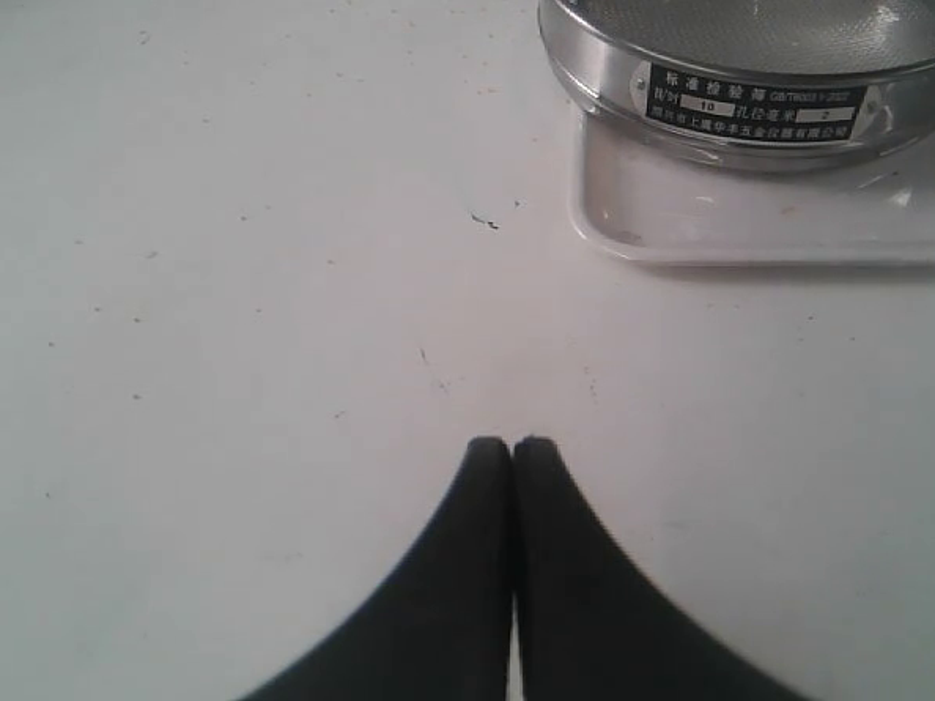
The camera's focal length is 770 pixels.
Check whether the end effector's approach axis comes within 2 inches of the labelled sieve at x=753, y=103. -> no
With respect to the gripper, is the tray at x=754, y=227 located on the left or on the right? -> right
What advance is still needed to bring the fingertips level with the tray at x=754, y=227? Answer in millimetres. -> 188 millimetres
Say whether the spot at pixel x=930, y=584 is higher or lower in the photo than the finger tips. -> lower
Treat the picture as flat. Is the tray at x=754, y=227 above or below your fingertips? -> above
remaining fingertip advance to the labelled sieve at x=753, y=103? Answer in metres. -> 0.128 metres
